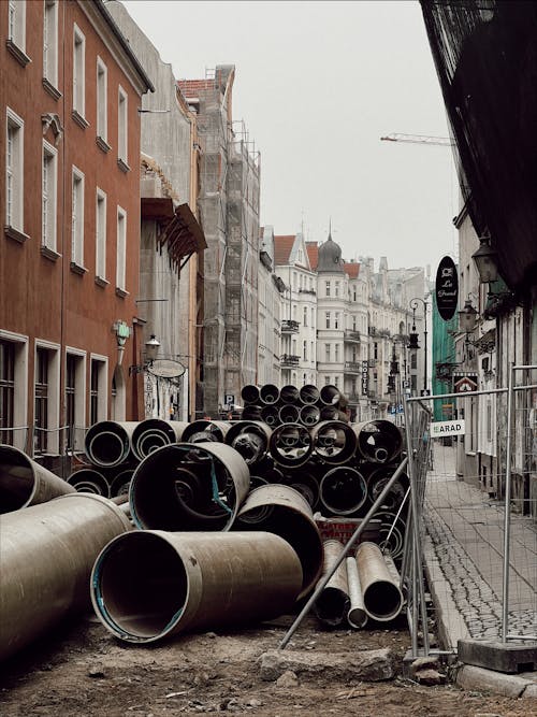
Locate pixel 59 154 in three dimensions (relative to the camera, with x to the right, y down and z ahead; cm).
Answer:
(-381, -372, 2222)

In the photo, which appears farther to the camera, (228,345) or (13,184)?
(228,345)

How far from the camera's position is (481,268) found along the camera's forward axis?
19.9 meters

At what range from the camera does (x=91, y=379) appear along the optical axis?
25672 mm

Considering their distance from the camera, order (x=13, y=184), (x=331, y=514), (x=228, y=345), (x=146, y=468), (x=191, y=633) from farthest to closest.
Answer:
1. (x=228, y=345)
2. (x=13, y=184)
3. (x=331, y=514)
4. (x=146, y=468)
5. (x=191, y=633)

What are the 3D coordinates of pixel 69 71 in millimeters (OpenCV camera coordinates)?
(-3774, -5432, 23062)

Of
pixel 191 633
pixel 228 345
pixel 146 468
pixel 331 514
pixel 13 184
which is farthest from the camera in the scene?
pixel 228 345

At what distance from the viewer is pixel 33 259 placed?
20375 millimetres

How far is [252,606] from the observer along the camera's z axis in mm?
10625

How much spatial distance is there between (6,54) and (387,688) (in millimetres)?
13601

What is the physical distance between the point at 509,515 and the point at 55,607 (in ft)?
11.8

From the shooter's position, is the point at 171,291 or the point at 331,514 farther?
the point at 171,291

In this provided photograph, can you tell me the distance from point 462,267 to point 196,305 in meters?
19.9

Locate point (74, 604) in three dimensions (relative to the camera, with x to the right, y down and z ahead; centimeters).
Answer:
(-161, 204, 1010)

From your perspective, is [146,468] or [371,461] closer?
[146,468]

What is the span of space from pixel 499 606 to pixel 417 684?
6.30 ft

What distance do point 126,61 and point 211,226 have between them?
109 feet

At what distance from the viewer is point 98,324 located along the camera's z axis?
84.0 ft

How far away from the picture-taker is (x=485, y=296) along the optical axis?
29125 mm

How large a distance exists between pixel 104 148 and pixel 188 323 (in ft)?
83.1

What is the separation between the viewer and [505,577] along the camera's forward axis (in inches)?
337

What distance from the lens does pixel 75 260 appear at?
2373 centimetres

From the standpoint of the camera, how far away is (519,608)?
9359 mm
